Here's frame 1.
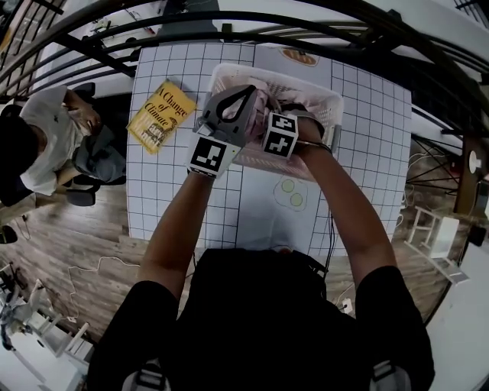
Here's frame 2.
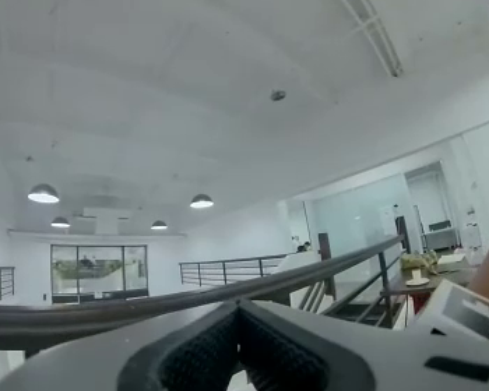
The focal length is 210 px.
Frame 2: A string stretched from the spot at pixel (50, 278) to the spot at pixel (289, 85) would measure 8.1 m.
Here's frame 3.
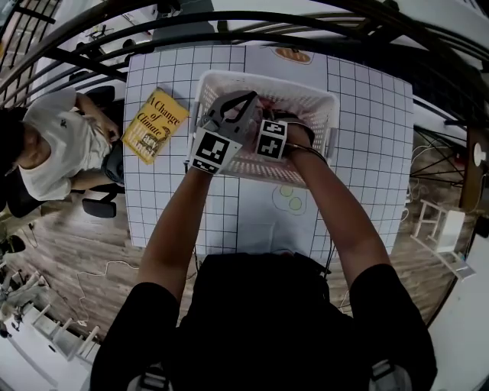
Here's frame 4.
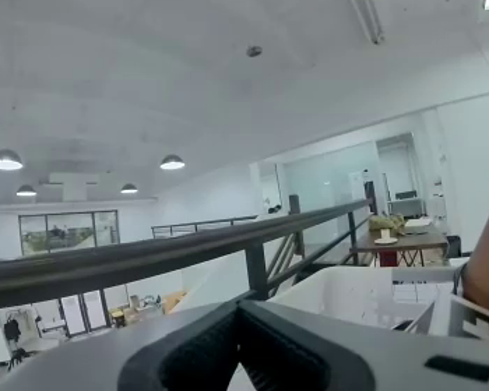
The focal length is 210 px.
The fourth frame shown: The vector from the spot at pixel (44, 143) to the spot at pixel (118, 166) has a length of 2.3 m.
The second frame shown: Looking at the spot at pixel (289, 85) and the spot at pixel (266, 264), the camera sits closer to the spot at pixel (289, 85).
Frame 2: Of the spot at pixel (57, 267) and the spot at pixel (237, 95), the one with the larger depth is the spot at pixel (57, 267).
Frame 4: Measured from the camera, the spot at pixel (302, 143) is 3.7 m away.
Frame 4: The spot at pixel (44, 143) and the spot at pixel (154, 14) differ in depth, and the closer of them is the spot at pixel (154, 14).
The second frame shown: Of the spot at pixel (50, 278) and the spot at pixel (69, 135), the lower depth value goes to the spot at pixel (69, 135).
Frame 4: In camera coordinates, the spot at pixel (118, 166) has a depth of 5.8 m.
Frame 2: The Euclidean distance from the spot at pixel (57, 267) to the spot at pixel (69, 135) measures 4.5 m.
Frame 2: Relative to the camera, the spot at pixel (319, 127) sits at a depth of 3.8 m.
